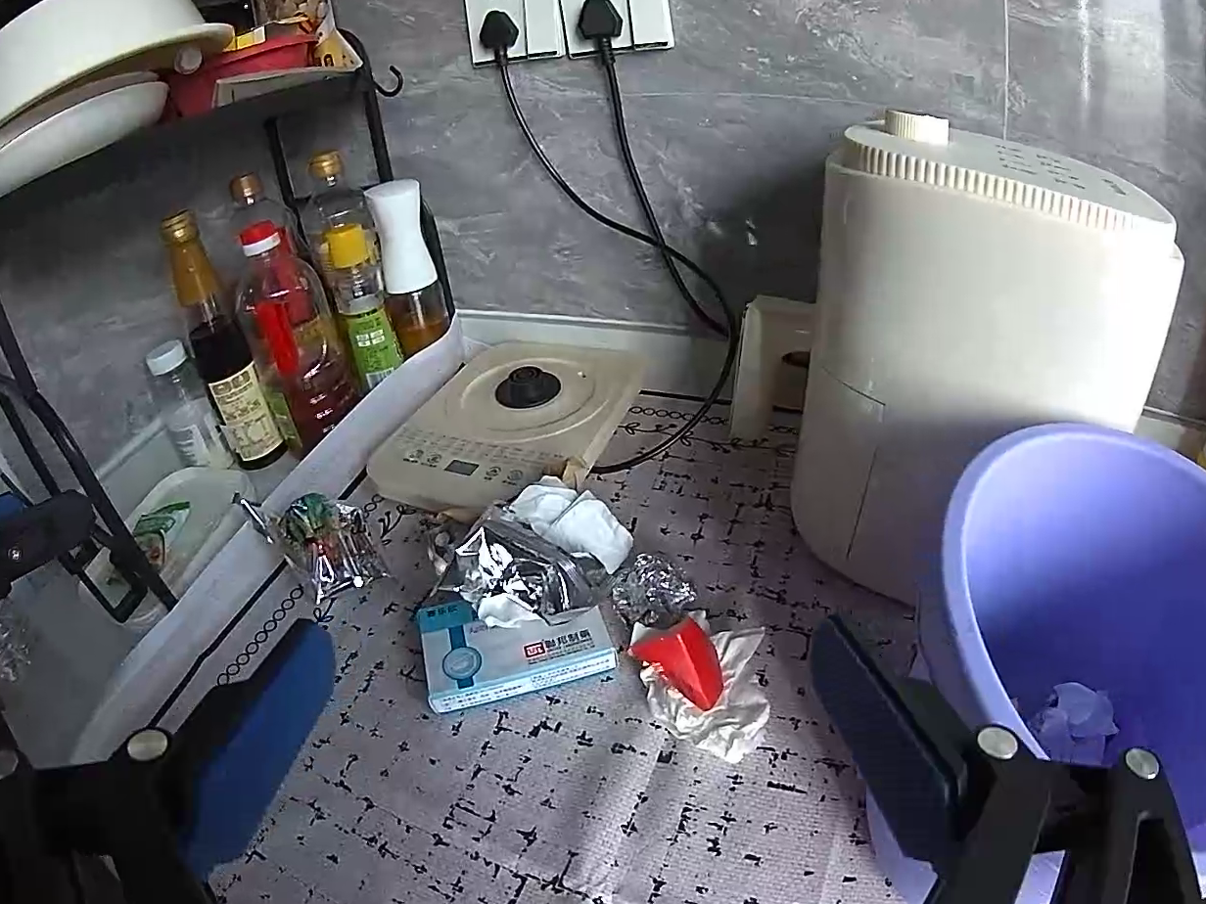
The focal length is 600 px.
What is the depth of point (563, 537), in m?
0.349
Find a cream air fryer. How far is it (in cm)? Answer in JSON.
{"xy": [996, 287], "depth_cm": 19.8}
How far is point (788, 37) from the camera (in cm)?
34.5
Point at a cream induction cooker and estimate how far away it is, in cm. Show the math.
Location: (528, 410)
Opposite edges: (370, 478), (644, 362)
Size in pixels = √((644 - 370)² + (478 - 362)²) = 298 px
True size ≈ 25.5 cm
Depth = focal length × true size / size in pixels = 600 × 25.5 / 298 = 51.3 cm
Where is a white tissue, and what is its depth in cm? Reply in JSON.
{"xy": [728, 728], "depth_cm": 26.7}
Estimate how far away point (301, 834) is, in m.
0.248
